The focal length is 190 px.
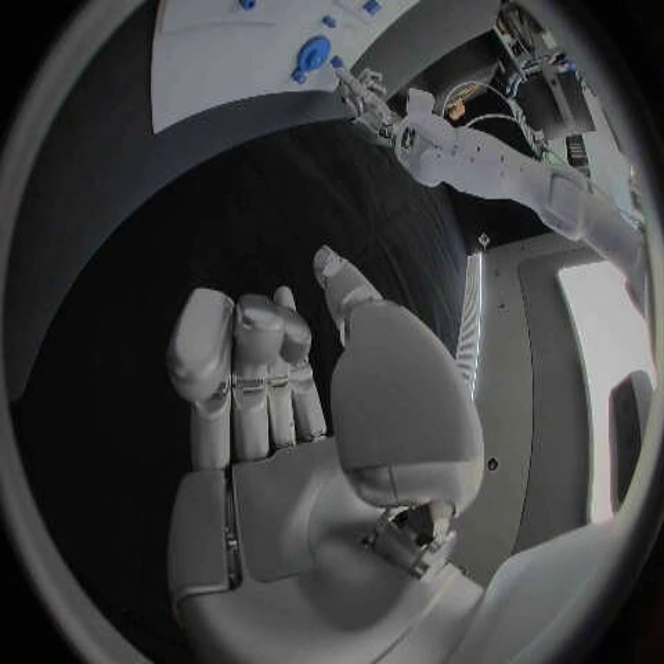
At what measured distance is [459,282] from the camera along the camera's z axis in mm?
1843

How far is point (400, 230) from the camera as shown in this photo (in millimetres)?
1107

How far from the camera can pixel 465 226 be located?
2.152 m

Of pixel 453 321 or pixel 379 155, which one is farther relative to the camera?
pixel 453 321

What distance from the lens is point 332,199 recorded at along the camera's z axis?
778mm

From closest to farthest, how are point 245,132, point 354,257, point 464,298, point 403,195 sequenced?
point 245,132
point 354,257
point 403,195
point 464,298

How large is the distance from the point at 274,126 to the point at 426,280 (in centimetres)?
131.1

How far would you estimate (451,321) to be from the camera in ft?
5.107

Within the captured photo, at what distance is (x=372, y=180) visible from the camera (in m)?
0.974

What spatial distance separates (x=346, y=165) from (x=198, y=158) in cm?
85.0

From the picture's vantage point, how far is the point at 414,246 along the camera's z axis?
1.203 m

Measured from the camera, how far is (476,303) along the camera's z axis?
1752 millimetres

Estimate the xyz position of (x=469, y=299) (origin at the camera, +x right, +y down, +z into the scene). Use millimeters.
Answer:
(1712, -308, 1844)

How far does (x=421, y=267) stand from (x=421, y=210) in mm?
473

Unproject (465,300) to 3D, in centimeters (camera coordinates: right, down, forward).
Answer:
(166.4, -29.5, 186.9)

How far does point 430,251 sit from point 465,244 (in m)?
1.635

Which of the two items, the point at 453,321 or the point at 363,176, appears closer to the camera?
the point at 363,176

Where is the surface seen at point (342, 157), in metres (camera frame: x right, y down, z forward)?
(0.083, -0.748, 0.832)

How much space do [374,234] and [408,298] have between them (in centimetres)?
39.5

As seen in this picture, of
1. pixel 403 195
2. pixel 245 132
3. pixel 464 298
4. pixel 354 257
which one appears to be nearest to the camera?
pixel 245 132

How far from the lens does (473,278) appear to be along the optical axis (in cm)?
198.3

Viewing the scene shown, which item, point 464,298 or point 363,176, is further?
point 464,298

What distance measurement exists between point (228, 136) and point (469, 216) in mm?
3074
